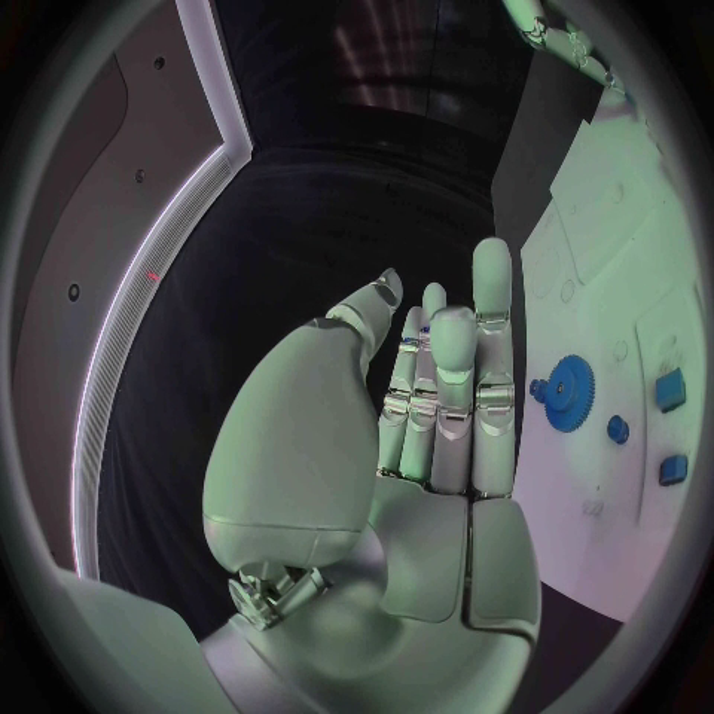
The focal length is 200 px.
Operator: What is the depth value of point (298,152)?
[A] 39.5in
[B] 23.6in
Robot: A
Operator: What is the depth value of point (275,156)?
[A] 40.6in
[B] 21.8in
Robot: A
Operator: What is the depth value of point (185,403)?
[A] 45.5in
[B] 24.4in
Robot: B
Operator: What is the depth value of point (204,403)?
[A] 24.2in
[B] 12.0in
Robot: A
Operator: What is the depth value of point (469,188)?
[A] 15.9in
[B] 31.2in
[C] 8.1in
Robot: B
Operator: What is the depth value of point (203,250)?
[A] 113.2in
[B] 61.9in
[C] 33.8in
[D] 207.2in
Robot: C
